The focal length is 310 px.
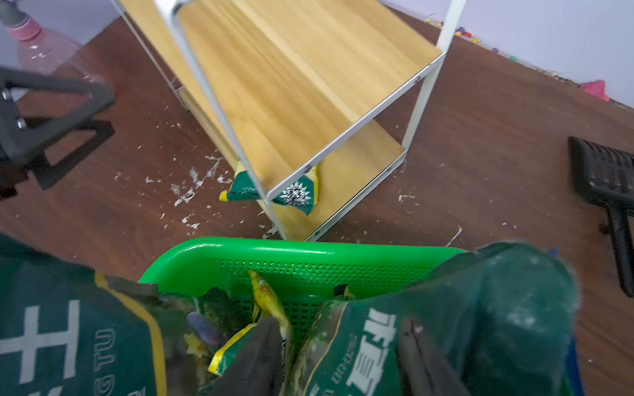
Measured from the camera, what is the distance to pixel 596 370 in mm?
375

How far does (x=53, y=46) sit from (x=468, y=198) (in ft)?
1.972

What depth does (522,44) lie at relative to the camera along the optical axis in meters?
0.523

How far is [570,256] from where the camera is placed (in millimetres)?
416

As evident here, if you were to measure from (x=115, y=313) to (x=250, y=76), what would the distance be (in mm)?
184

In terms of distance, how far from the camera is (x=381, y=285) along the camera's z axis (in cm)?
37.1

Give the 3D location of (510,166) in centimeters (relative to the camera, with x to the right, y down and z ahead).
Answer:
(29.7, -4.7, 46.2)

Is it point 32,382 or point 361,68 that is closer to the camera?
point 32,382

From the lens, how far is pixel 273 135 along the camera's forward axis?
248 mm

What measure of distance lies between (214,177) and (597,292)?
21.02 inches

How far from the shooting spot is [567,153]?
1.533ft

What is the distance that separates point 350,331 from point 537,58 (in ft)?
1.967

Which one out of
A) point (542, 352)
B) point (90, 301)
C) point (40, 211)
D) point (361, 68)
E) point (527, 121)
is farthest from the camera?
point (527, 121)

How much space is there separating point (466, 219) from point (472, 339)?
14.47 inches

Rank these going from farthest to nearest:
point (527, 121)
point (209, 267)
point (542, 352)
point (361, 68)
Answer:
point (527, 121), point (209, 267), point (361, 68), point (542, 352)

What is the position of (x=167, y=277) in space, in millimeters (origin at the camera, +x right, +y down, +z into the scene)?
(-147, 71, 335)

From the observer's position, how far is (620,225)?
1.318 ft

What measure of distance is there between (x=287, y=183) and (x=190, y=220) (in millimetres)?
255

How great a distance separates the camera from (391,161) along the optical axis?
43.1 cm

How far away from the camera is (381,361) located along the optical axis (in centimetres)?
14.4

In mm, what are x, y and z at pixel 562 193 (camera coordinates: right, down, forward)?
(364, -7, 445)

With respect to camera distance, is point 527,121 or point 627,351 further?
point 527,121

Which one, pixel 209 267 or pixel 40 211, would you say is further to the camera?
pixel 40 211
